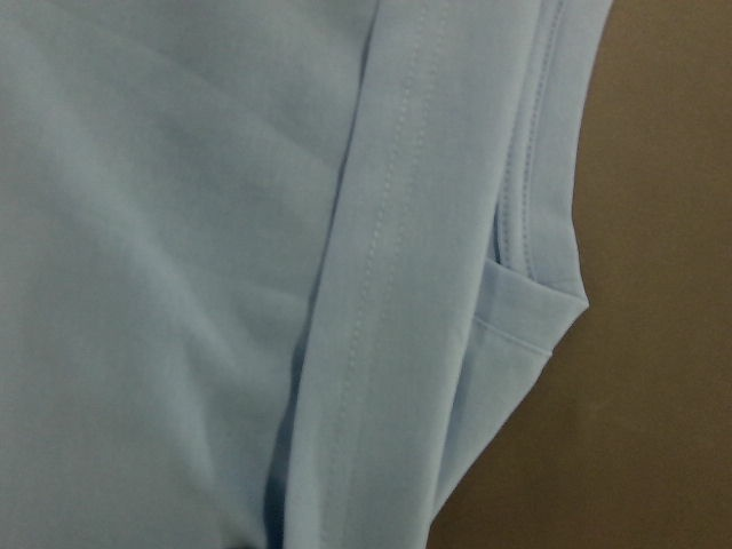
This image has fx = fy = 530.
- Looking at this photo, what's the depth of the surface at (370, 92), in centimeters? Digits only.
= 15.0
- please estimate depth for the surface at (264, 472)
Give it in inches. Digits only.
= 5.5
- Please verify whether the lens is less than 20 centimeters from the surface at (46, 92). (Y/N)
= Y
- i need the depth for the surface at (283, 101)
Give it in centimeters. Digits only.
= 14.6
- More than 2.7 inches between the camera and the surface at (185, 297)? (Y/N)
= Y
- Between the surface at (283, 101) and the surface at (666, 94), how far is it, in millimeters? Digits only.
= 122
